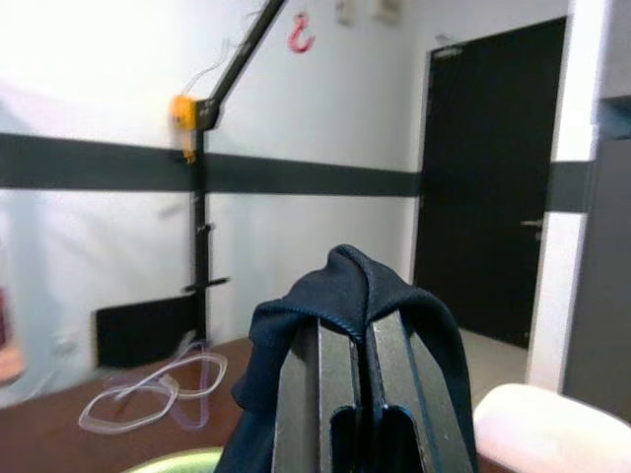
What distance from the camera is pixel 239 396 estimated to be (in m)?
0.109

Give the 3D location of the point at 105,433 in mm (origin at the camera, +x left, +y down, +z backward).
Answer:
(313, 303, -600)

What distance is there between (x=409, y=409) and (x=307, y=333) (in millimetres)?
26

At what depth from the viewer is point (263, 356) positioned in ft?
0.313

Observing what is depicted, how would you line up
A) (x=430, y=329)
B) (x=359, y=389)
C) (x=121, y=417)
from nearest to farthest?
(x=359, y=389) → (x=430, y=329) → (x=121, y=417)

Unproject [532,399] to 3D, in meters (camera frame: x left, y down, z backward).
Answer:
(-0.397, 0.306, -0.724)

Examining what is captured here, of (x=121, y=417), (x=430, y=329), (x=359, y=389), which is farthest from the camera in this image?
(x=121, y=417)

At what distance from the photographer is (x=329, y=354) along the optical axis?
77mm

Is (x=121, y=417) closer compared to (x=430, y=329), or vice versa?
(x=430, y=329)

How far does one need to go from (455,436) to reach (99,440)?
2.212ft

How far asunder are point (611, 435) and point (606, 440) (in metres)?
0.012

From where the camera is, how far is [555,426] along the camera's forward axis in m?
0.686

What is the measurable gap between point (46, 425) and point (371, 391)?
2.414 feet

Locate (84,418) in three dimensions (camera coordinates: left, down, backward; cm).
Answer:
(36.4, 29.6, -63.3)

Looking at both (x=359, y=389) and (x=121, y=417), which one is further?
(x=121, y=417)

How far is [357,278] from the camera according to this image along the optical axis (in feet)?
0.325

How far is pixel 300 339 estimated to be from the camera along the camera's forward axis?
3.35 inches

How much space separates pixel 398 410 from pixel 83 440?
68.1cm

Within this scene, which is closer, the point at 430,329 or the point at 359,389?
the point at 359,389

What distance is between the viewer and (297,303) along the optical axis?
8.9 centimetres

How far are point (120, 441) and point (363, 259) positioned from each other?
636 mm

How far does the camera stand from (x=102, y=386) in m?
0.711

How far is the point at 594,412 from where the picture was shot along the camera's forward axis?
26.45 inches
